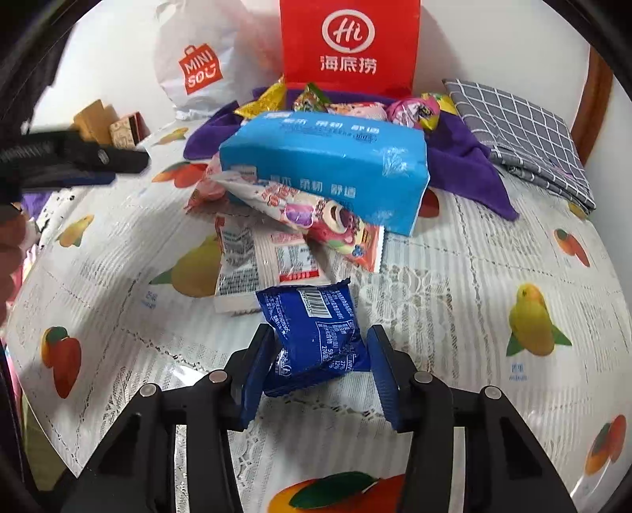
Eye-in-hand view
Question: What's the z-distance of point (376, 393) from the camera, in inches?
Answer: Maybe 4.2 inches.

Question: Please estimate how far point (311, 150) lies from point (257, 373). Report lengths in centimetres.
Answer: My estimate is 13.3 centimetres.

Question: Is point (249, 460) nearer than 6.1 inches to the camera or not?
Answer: Yes

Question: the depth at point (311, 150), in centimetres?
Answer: About 14.5 centimetres.

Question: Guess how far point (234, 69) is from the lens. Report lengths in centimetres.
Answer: Depth: 29.5 centimetres.

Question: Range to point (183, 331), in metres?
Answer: Maybe 0.125 metres.

